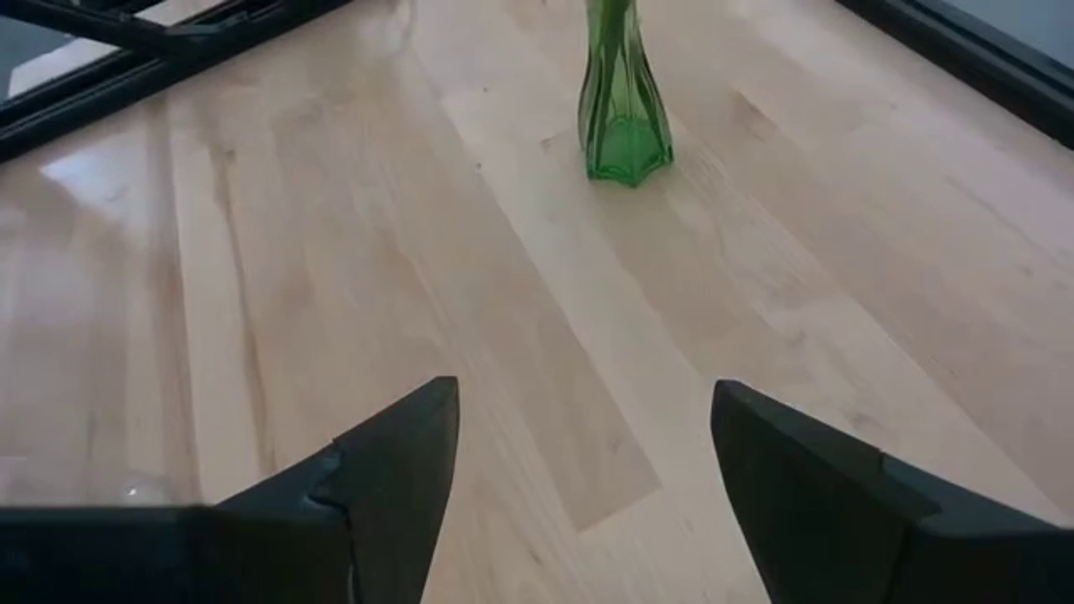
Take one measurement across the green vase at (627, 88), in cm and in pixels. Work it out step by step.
Actual size ≈ 4.6 cm
Endpoints: (581, 99), (655, 83)
Apparent size = √((655 − 581)² + (99 − 83)²) = 76 px
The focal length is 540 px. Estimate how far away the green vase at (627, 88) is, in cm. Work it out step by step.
Depth = focal length × actual size ÷ apparent size = 540 × 4.6 ÷ 76 = 32.7 cm
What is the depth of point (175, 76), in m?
0.548
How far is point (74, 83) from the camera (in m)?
0.555
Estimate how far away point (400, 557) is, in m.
0.073
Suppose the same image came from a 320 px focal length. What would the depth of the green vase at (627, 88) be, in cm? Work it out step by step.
Depth = focal length × actual size ÷ apparent size = 320 × 4.6 ÷ 76 = 19.4 cm
